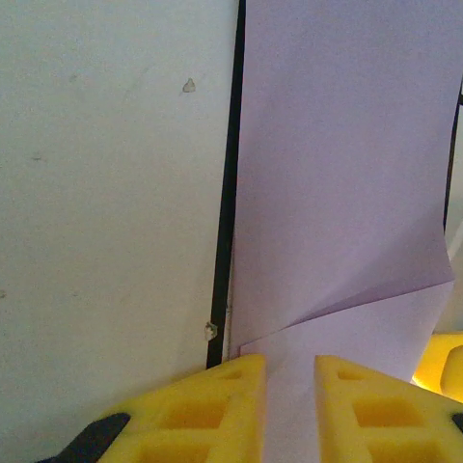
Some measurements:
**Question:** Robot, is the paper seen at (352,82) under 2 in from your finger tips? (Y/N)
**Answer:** N

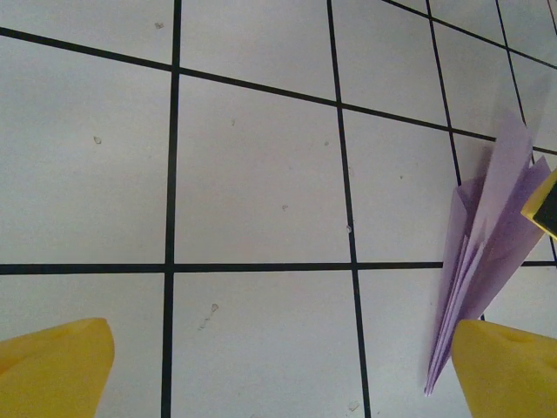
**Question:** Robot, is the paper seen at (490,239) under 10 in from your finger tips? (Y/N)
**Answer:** Y

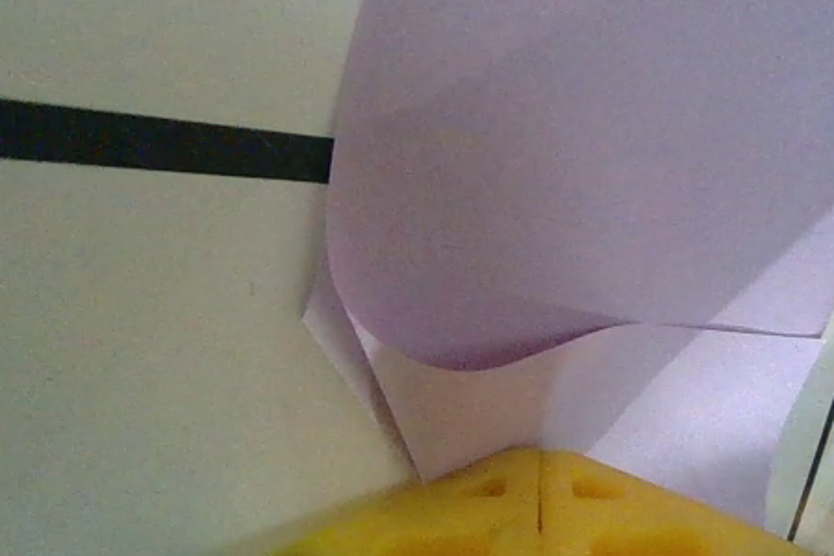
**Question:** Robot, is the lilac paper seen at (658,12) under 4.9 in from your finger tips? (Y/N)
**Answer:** Y

